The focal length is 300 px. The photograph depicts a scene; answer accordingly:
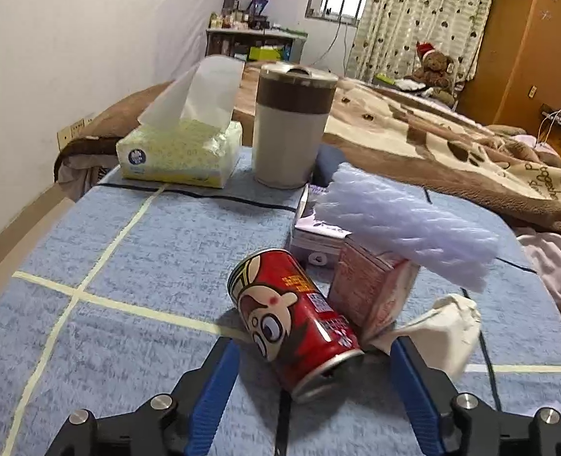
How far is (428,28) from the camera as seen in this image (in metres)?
1.89

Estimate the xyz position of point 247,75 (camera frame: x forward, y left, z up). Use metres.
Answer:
(1.057, 0.140, 0.590)

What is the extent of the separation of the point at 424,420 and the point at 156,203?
292 mm

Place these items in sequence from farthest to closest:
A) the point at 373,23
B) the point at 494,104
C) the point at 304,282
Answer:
the point at 373,23
the point at 494,104
the point at 304,282

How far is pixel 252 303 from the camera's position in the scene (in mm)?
164

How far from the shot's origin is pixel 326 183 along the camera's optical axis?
32.3cm

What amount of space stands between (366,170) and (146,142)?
0.38 metres

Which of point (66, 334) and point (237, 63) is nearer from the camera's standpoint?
point (66, 334)

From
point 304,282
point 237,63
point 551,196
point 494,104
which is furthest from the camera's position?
point 494,104

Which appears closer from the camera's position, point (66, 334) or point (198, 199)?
point (66, 334)

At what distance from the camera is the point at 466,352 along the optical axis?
6.18 inches

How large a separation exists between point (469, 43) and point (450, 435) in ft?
9.17

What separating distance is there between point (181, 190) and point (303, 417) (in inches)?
9.97

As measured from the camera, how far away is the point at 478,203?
47.7 centimetres

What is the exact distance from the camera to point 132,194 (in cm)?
30.0

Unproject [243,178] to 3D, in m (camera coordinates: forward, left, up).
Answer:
(0.348, 0.043, 0.057)

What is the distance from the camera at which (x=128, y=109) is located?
59.3 centimetres

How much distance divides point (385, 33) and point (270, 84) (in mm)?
2408

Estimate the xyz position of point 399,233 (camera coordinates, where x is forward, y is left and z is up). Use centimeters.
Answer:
(15.0, -6.2, -0.2)

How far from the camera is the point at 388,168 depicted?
0.56 m

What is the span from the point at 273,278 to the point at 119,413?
12.3 cm

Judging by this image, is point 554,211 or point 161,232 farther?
point 554,211

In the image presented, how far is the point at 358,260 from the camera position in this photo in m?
0.17
